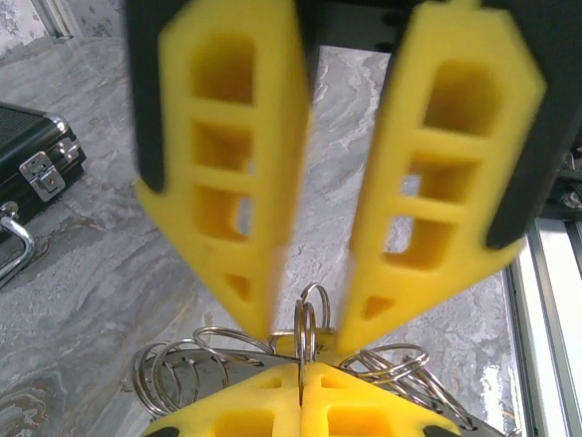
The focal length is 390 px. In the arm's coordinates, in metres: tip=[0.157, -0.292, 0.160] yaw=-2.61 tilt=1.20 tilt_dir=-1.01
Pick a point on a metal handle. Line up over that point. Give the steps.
Metal handle: pixel (1, 219)
Where the gripper would land: (298, 387)
Offset right in the picture: about -0.252 m
Offset up in the picture: about 0.189 m
Picture right, in the arm's axes = (cos(yaw), sin(yaw)) = (cos(-2.61), sin(-2.61)) = (-0.862, -0.507)
Picture up, in the arm's axes = (-sin(yaw), cos(yaw)) = (0.507, -0.862)
Move = offset right * picture right + offset up * picture up = -0.252 * (-0.862, -0.507) + 0.189 * (0.507, -0.862) = (0.313, -0.035) m
Goal = tip + move = (0.157, -0.292) + (0.313, -0.035) = (0.470, -0.327) m
Length of the move = sqrt(0.313^2 + (-0.035)^2) = 0.315 m
Lined up before moving (within 0.02 m)? 0.315 >= 0.02, so no
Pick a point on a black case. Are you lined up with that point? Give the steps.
Black case: pixel (25, 152)
Where the gripper would land: (298, 387)
Offset right in the picture: about -0.239 m
Offset up in the picture: about 0.241 m
Picture right, in the arm's axes = (cos(yaw), sin(yaw)) = (cos(-2.61), sin(-2.61)) = (-0.862, -0.507)
Picture up, in the arm's axes = (-sin(yaw), cos(yaw)) = (0.507, -0.862)
Move = offset right * picture right + offset up * picture up = -0.239 * (-0.862, -0.507) + 0.241 * (0.507, -0.862) = (0.328, -0.087) m
Goal = tip + move = (0.157, -0.292) + (0.328, -0.087) = (0.485, -0.379) m
Length of the move = sqrt(0.328^2 + (-0.087)^2) = 0.339 m
Lined up (within 0.02 m)? 0.339 >= 0.02, so no
